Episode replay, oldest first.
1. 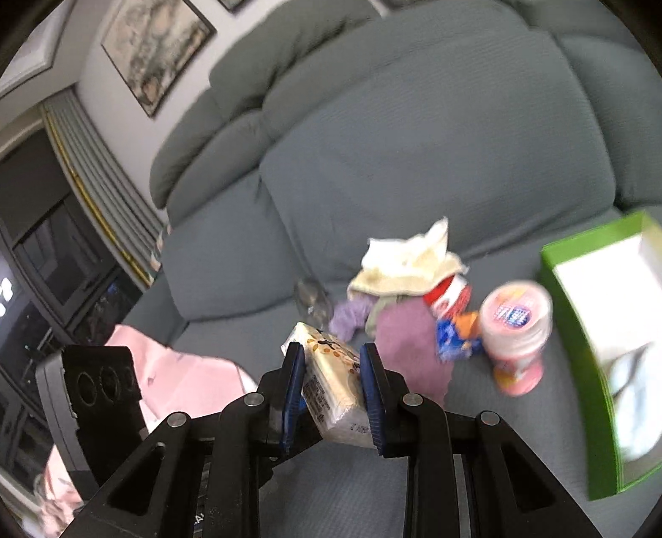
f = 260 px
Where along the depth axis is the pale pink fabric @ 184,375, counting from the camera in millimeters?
606 mm
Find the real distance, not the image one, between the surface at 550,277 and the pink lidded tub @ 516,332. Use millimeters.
127 mm
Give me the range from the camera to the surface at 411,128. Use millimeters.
344 mm
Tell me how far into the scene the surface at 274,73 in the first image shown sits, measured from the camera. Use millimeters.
536 mm
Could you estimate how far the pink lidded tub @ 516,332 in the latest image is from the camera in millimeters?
150 mm
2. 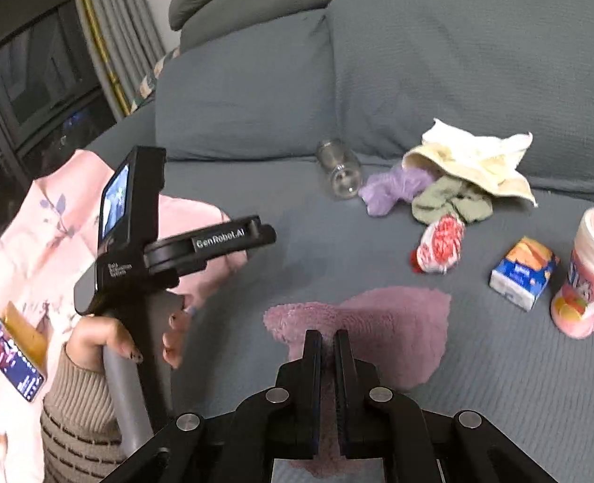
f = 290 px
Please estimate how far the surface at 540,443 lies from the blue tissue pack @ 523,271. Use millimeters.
155 mm
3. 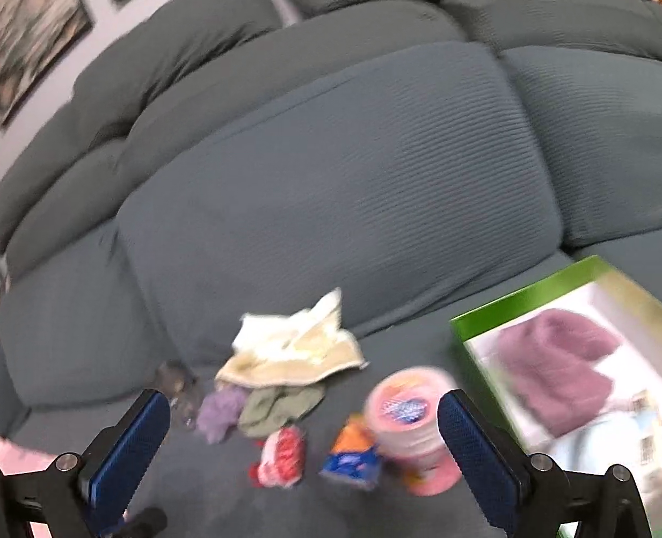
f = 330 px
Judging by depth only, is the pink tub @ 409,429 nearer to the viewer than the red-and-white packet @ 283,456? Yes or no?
Yes
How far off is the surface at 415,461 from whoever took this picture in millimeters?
189 mm
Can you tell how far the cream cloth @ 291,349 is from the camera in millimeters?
409 mm
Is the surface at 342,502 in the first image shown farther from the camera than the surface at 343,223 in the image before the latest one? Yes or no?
No
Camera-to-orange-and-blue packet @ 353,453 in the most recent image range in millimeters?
263 mm
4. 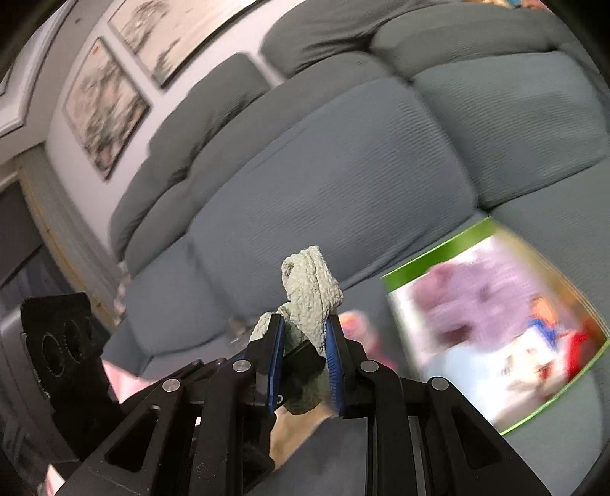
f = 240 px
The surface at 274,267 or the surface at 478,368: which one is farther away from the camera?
The surface at 274,267
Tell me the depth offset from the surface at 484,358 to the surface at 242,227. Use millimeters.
383 mm
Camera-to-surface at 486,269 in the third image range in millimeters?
416 mm
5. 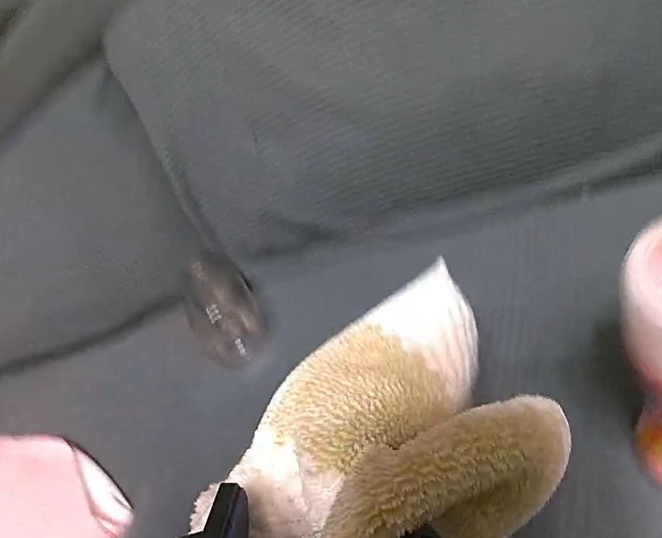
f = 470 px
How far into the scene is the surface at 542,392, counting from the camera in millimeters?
238 mm
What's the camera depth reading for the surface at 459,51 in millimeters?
318 mm
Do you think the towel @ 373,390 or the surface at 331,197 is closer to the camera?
The towel @ 373,390
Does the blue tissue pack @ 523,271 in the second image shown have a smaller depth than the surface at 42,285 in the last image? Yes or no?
Yes
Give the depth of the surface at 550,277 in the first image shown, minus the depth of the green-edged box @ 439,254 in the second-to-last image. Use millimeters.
-100 mm
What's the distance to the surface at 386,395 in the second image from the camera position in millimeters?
71 mm
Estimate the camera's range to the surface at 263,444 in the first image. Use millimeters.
63 mm
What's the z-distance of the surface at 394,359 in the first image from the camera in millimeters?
320 mm
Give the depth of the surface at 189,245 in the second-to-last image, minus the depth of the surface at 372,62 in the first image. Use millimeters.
256 mm
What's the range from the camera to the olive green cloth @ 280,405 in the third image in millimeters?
358 mm
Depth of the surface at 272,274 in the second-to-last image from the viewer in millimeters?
537 mm
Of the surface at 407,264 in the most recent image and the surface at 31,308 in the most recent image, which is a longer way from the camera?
The surface at 31,308 in the most recent image
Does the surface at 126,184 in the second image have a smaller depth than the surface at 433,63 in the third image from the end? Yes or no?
Yes
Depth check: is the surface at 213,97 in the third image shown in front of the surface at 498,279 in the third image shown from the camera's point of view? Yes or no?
No
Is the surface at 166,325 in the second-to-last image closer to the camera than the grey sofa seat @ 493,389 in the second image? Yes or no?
No
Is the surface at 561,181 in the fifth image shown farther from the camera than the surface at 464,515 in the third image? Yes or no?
Yes
